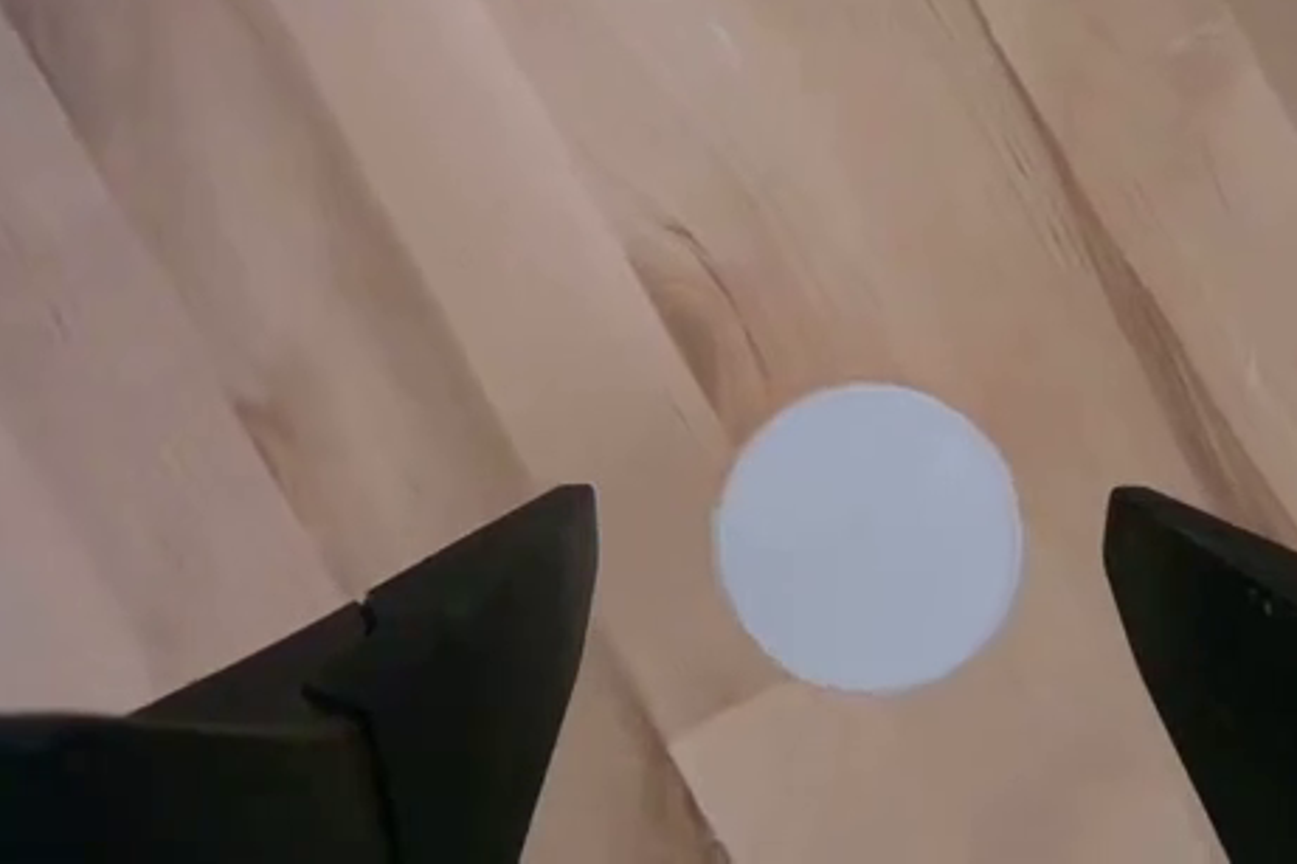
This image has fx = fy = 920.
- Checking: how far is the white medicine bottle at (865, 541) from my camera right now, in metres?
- That's 0.132 m.
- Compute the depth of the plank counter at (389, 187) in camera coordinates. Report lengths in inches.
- It's roughly 7.8 in from the lens.
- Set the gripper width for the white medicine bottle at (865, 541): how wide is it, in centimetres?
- About 4.5 cm across.
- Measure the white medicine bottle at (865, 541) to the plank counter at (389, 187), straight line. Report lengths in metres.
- I get 0.134 m.
